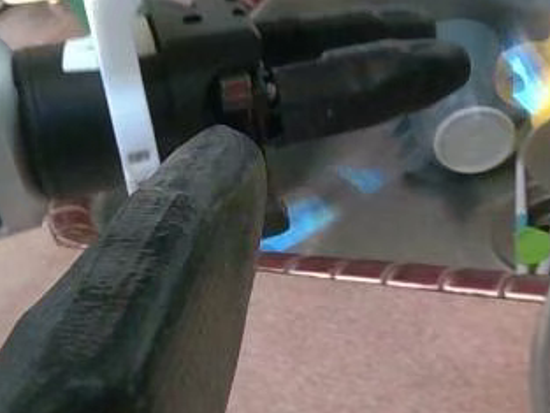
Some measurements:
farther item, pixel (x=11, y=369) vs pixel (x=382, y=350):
pixel (x=382, y=350)
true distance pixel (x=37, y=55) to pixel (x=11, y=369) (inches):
6.2
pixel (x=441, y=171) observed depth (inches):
20.1
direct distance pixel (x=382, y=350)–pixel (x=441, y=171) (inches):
13.0
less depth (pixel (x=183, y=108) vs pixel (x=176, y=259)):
pixel (x=176, y=259)
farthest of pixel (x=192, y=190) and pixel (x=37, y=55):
pixel (x=37, y=55)
